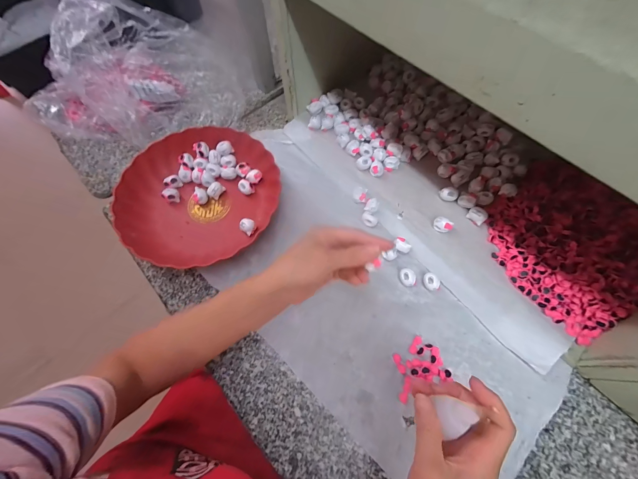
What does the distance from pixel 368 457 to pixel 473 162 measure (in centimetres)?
44.6

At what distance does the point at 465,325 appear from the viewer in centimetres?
37.7

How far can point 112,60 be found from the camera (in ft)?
1.482

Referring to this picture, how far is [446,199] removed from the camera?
431 mm

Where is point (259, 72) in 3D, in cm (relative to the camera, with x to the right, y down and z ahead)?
(-11.2, -31.6, 52.6)

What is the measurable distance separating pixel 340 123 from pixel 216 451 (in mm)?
515

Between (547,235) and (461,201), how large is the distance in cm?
12.2

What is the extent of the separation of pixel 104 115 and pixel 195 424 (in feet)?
1.599

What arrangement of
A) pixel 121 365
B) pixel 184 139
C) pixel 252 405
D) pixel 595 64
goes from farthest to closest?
pixel 184 139 > pixel 252 405 > pixel 121 365 > pixel 595 64

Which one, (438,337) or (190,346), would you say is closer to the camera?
(190,346)

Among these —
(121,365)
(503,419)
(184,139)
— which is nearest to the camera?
(503,419)

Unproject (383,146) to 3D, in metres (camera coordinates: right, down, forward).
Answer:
(0.108, -0.157, 0.467)

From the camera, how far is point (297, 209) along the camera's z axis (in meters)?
0.462

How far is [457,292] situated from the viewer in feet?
1.315

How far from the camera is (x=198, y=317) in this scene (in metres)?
0.292

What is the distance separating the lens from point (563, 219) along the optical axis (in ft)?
1.300

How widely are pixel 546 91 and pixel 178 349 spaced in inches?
15.44

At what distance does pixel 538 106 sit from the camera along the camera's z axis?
0.201 meters

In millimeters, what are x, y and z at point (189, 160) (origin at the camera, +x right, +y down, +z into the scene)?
(-222, -136, 476)

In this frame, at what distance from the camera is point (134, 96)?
0.484 metres

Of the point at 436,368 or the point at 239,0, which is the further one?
the point at 239,0

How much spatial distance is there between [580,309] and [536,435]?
6.51 inches

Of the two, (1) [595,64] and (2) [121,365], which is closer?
(1) [595,64]
